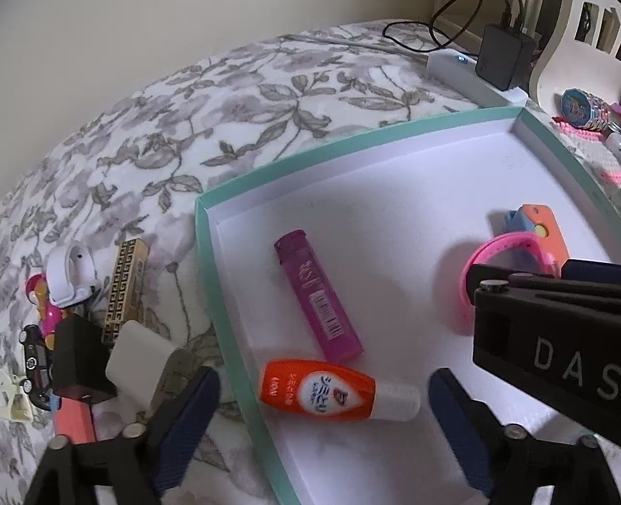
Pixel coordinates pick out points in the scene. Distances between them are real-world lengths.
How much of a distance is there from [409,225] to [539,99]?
29.7 cm

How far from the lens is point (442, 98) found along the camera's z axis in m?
0.254

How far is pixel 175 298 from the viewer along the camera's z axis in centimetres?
18.1

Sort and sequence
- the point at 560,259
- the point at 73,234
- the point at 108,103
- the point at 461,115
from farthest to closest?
the point at 108,103, the point at 73,234, the point at 461,115, the point at 560,259

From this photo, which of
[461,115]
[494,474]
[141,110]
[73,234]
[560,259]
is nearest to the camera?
[494,474]

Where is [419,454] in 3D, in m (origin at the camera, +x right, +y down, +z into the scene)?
(0.055, 0.101, 0.117)

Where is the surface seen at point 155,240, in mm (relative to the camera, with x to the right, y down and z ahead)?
(-118, -12, 206)

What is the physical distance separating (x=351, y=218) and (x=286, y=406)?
120 millimetres

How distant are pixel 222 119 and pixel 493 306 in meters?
0.287

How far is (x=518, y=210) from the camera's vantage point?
0.513ft

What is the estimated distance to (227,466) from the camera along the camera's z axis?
12.6cm

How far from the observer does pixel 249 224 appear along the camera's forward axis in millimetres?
197

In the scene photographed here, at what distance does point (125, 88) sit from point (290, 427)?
20.41 inches

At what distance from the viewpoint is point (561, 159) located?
0.591 ft

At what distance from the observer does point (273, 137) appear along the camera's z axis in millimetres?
242

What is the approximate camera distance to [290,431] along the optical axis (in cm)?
13.2

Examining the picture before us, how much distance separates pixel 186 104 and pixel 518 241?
354mm

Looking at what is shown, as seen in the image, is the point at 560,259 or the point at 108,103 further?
the point at 108,103

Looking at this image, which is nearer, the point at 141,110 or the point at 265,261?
the point at 265,261

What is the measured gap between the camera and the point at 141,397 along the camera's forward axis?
4.96 inches

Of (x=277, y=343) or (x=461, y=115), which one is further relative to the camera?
(x=461, y=115)

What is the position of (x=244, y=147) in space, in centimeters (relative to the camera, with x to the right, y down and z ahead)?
(-5.6, -9.0, 24.0)

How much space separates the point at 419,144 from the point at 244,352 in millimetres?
191
